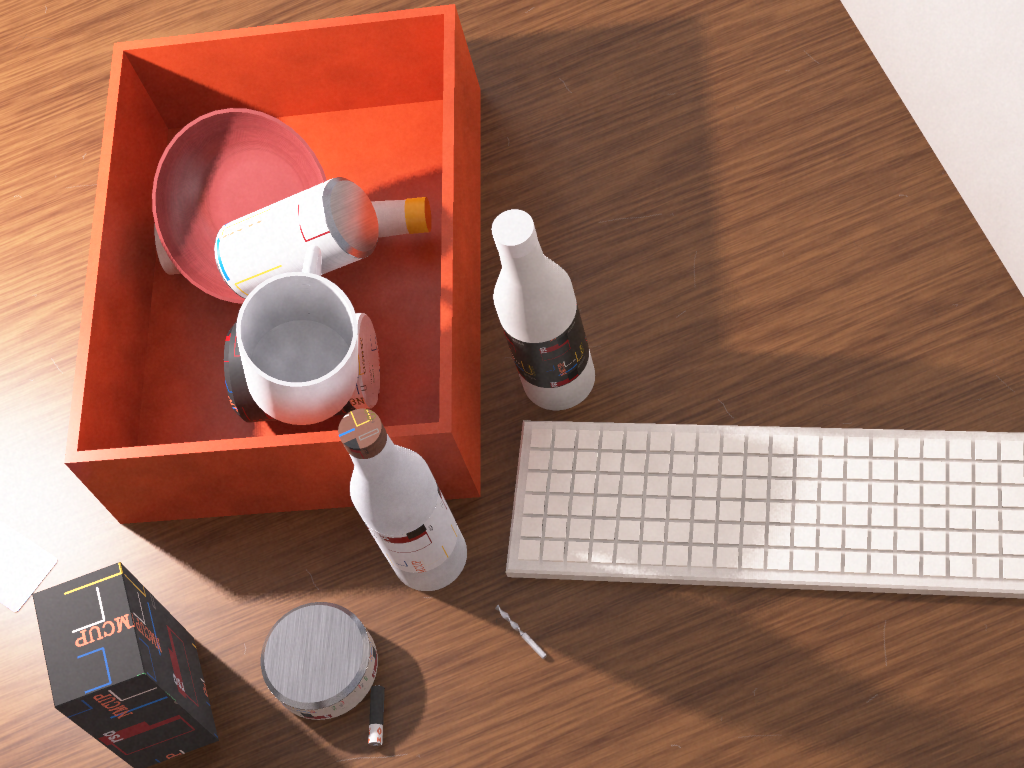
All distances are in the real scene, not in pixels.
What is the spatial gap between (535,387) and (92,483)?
35.5cm

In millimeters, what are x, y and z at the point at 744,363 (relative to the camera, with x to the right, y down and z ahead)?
(187, -16, 1437)

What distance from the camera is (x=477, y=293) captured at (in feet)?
4.897

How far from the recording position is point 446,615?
1.380 meters

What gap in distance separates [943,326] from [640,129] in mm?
321

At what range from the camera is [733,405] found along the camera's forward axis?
4.665ft

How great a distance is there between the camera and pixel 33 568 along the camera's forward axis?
1.458 m

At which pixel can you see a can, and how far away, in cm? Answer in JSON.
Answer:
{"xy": [294, 231], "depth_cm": 137.8}

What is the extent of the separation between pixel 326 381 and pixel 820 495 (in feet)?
1.263

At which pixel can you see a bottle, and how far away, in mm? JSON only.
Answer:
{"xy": [402, 505], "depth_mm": 1262}

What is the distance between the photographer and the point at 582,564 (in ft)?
4.482

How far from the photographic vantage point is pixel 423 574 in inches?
53.59

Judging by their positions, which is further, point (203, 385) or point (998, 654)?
point (203, 385)

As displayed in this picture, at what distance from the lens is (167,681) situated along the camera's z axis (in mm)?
1273

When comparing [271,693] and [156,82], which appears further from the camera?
[156,82]

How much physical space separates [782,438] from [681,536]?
0.366 feet

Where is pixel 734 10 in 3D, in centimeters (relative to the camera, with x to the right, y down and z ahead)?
(19.9, -33.5, 160.0)

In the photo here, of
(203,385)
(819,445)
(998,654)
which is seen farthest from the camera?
(203,385)

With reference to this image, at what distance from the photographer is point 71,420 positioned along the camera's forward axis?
4.513 ft
